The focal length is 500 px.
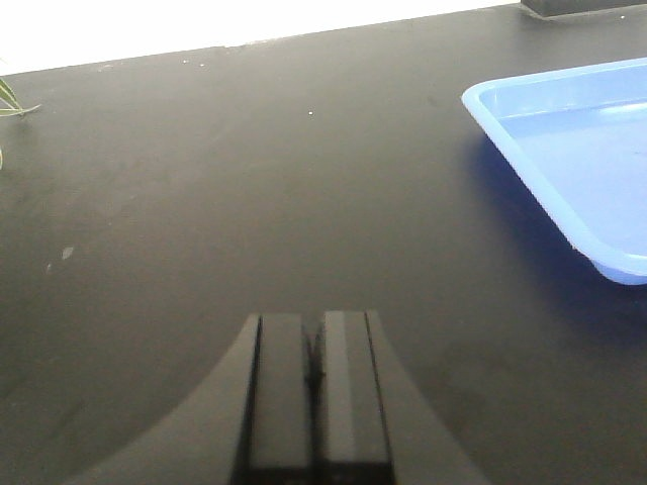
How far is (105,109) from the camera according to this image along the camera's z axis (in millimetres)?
613

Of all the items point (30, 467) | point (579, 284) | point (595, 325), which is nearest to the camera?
point (30, 467)

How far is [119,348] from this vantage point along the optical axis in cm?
29.2

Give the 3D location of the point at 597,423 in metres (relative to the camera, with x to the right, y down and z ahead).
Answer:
(0.124, 0.088, 0.218)

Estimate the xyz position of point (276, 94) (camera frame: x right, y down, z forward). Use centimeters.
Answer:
(-4.2, -14.8, 58.3)

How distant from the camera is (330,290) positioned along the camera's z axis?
1.011 ft

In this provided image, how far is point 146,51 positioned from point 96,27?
0.245ft

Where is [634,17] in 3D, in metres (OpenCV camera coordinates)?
(0.405, -0.257, 0.633)

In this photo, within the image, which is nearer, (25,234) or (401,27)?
(25,234)

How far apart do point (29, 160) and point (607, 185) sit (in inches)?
20.80

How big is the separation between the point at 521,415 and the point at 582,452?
1.05 inches

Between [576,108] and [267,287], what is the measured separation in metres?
0.323

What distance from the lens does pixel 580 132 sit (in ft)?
1.355

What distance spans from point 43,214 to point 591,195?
42.9 centimetres

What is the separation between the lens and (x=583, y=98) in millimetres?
444

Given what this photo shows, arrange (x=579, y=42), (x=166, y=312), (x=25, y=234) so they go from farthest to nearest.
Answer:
(x=579, y=42) > (x=25, y=234) > (x=166, y=312)

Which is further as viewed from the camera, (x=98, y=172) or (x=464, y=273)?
(x=98, y=172)

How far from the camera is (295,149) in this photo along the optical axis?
46.6 cm

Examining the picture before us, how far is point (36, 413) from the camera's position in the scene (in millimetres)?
262

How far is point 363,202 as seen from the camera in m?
0.380

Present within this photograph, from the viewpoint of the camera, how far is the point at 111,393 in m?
0.267

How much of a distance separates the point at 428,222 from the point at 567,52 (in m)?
0.359

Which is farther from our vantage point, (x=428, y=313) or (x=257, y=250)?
(x=257, y=250)
